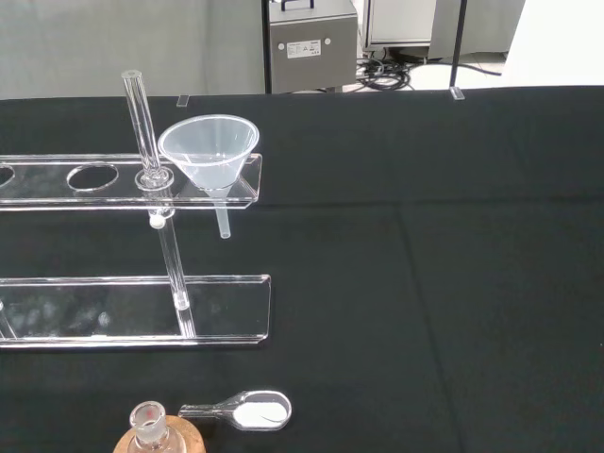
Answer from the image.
Query: Could you work out the distance between the spot at (364, 199) and the upright post at (142, 127), in cm? If it isn't there, say "NOT_FOUND".
Result: 38.3 cm
Query: Where in the image do you see the flask, and how far from the camera (in cm)? If it isn't there, say "NOT_FOUND".
Result: (149, 422), 45.7 cm
Query: What's the depth of the spot at (314, 54) in this frame, in cm?
Result: 195.4 cm
Query: Find the depth of the spot at (403, 54). Report lengths in cm.
Result: 244.0 cm
